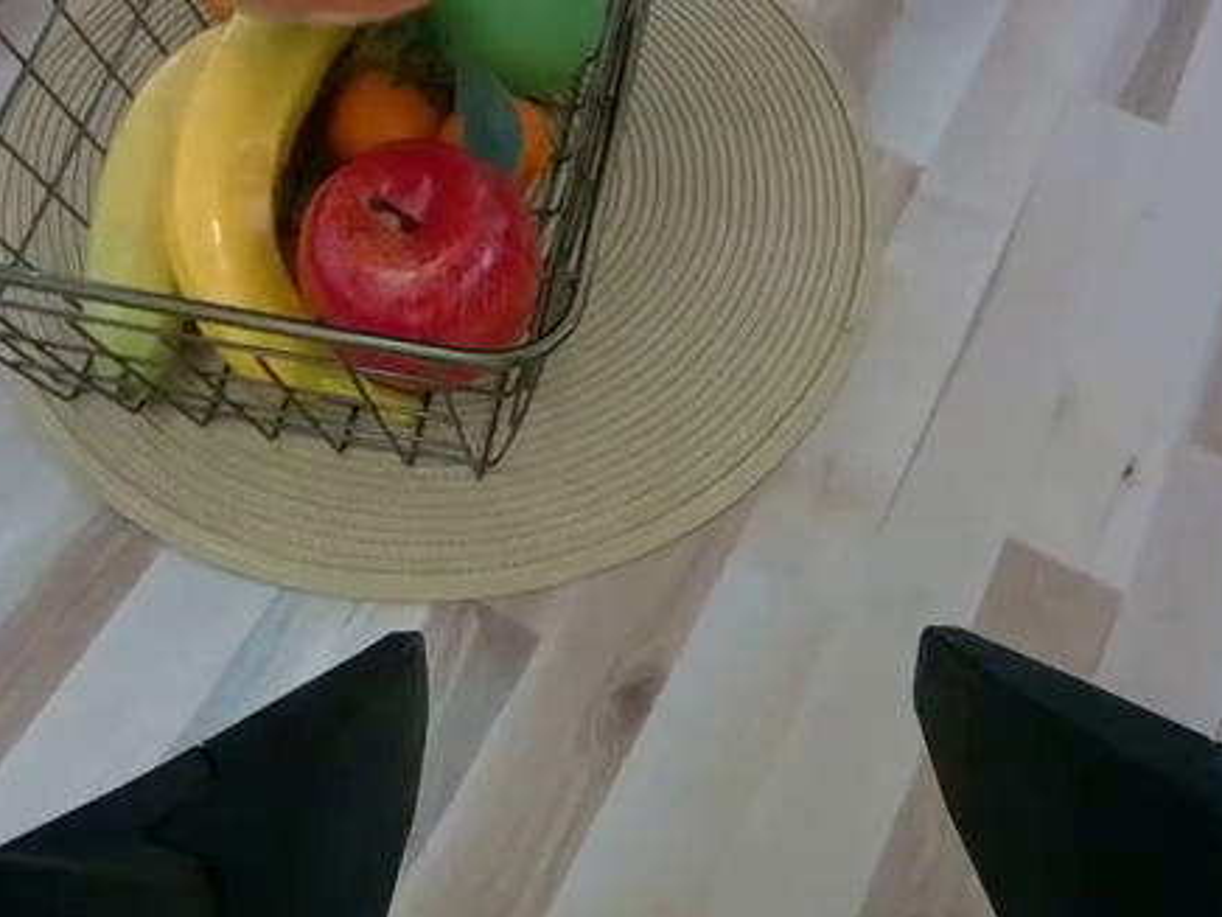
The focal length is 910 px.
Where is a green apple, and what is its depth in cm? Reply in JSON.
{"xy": [528, 40], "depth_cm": 34.8}
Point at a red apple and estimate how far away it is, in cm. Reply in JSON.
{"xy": [421, 270], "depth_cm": 28.1}
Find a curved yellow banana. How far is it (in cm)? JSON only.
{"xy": [127, 225], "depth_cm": 31.1}
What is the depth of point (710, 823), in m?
0.296
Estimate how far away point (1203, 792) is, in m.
0.065
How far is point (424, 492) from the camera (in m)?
0.326
